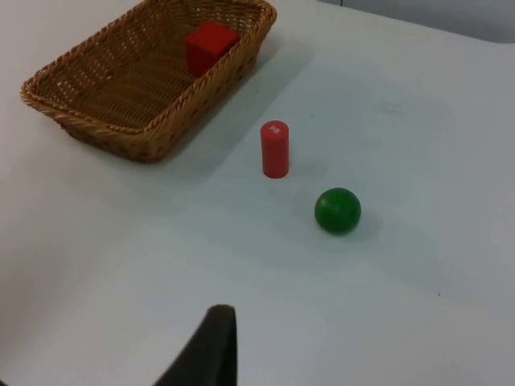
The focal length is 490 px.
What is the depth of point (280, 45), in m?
0.70
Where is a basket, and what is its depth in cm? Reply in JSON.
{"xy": [121, 133], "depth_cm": 49.3}
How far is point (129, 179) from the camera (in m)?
0.54
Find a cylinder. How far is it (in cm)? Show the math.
Location: (273, 149)
Endpoints: (274, 120), (274, 178)
Size in pixels = 178 − 120 = 58 px
Physical size ≈ 6.4 cm
Depth = focal length × physical size / size in pixels = 490 × 6.4 / 58 = 54.1 cm
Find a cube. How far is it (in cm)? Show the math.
Location: (210, 45)
Endpoints: (187, 63), (225, 27)
Size in pixels = √((225 − 187)² + (63 − 27)²) = 52 px
Physical size ≈ 6.5 cm
Depth = focal length × physical size / size in pixels = 490 × 6.5 / 52 = 61.2 cm
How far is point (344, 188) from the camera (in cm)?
47.6
